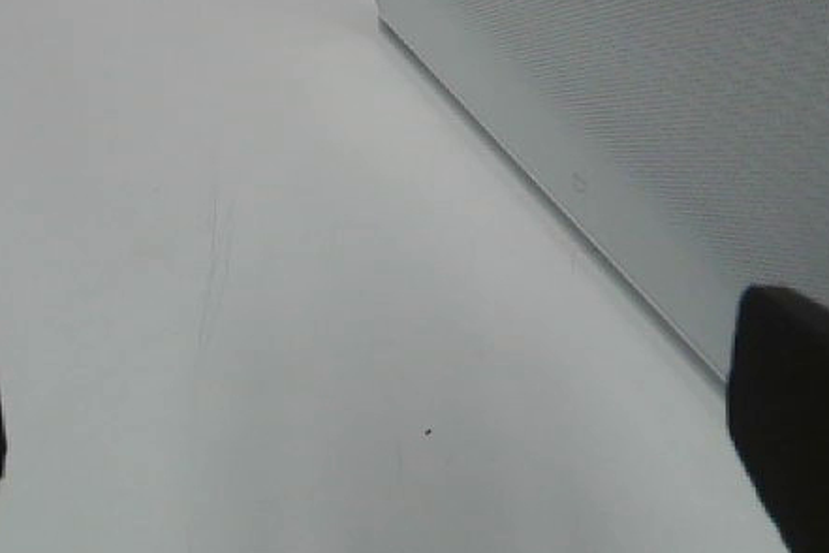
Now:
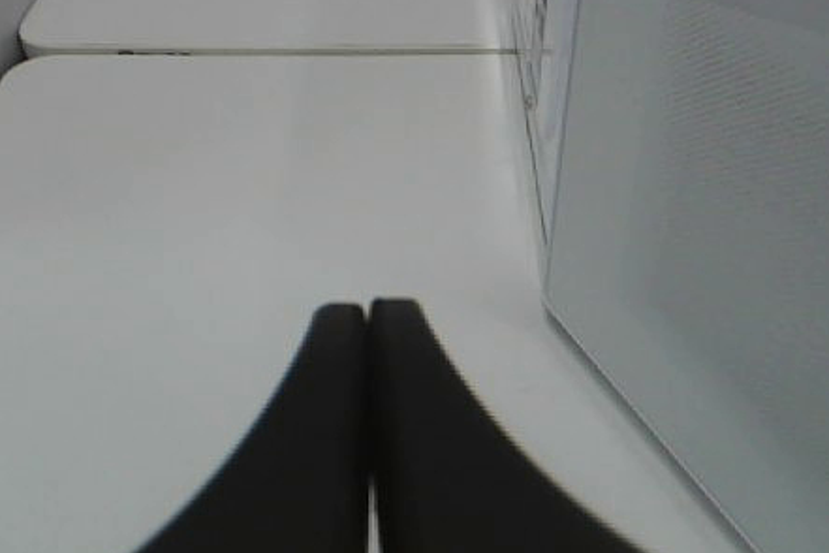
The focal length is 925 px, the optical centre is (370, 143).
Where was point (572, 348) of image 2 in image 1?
[398, 49]
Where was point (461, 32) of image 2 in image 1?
out of view
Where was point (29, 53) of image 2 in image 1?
out of view
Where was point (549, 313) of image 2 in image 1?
[381, 20]
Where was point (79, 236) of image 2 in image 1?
out of view
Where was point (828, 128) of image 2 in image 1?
out of view
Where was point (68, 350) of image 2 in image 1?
out of view
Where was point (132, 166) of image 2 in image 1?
out of view
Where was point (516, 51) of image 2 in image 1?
out of view
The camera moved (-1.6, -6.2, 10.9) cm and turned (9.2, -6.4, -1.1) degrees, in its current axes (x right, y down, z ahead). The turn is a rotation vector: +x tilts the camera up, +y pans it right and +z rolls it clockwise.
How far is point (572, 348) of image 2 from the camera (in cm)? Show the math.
In image 1: (398, 49)
Lens distortion: small
Corrected for the turn = (398, 49) rotated by (-9.2, 6.4, 1.1) degrees = (503, 199)
Parallax in y = 199 − 348 = -149 px
Pixels from centre = 199 − 143 = 56 px
Depth = (focal length × move down − pixels from centre × move ahead) / parallax = (925 × (-6.2) − 56 × 10.9) / (-149) = (-5735 − 610.4) / (-149) = -6345.4 / (-149) = 42.6 cm
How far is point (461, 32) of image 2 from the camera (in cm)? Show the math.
In image 1: out of view, so can't triangulate
Depth ≈ 65.4 cm
